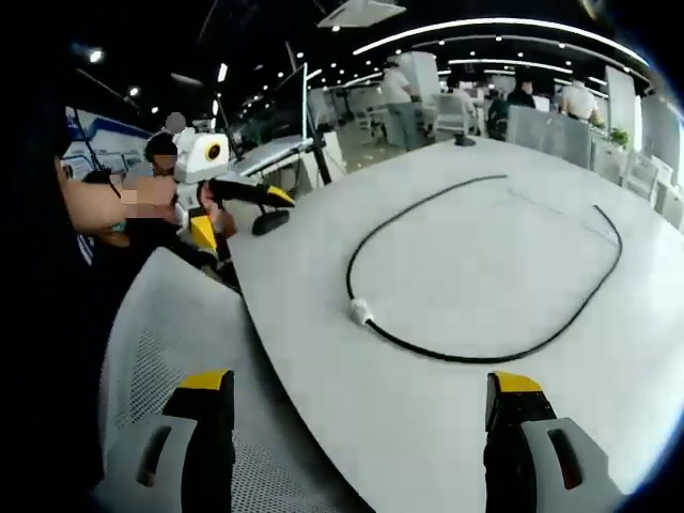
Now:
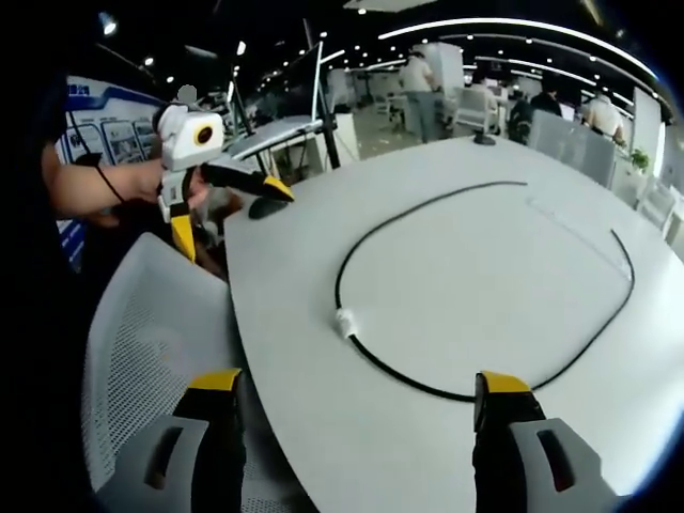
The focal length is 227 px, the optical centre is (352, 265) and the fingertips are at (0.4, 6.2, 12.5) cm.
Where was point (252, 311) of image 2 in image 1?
[269, 313]
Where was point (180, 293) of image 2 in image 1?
[196, 302]
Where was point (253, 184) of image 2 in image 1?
[258, 195]
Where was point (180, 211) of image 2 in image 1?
[198, 213]
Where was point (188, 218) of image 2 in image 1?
[207, 218]
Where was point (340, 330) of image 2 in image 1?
[356, 317]
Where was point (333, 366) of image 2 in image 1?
[355, 349]
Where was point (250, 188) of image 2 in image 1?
[255, 199]
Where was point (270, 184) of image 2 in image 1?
[274, 193]
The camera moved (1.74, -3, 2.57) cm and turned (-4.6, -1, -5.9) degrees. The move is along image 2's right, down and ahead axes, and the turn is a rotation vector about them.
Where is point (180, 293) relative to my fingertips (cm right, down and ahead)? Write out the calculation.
Same point in image 1: (196, 302)
Lens distortion: too large to triangulate
Estimated depth ≈ 24.1 cm
Right of the camera ≈ -23.4 cm
Down from the camera ≈ 3.8 cm
From the fingertips = (right, down, depth) - fingertips = (-23.4, 3.8, 24.1) - (0.4, 6.2, 12.5) = (-23.8, -2.4, 11.6) cm
Between the fingers? no
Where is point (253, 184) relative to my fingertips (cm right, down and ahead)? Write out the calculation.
Same point in image 1: (258, 195)
Lens distortion: too large to triangulate
Estimated depth ≈ 26.0 cm
Right of the camera ≈ -12.8 cm
Down from the camera ≈ -10.5 cm
From the fingertips = (right, down, depth) - fingertips = (-12.8, -10.5, 26.0) - (0.4, 6.2, 12.5) = (-13.2, -16.7, 13.5) cm
Between the fingers? no
